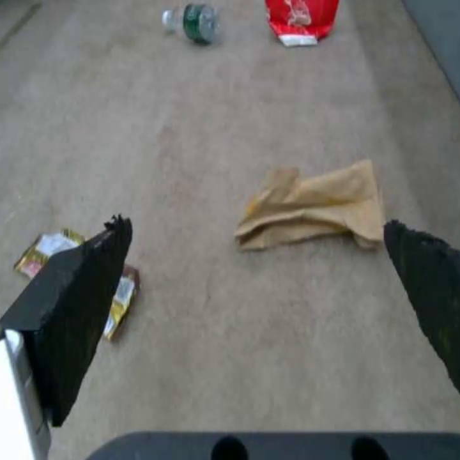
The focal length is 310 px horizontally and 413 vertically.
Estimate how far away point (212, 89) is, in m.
0.63
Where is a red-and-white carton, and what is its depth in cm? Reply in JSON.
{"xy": [299, 19], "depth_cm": 66.7}
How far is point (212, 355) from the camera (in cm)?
34.1
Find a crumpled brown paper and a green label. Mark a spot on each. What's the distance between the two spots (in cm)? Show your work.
Crumpled brown paper: at (312, 204), depth ~ 38.1 cm
Green label: at (195, 19), depth ~ 69.4 cm
Difference across the image ~ 38.0 cm
Depth difference = 69.4 - 38.1 = 31.3 cm
Total distance = sqrt(difference across the image**2 + depth difference**2) = sqrt(38.0**2 + 31.3**2) = 49.2 cm
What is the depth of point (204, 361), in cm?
33.8
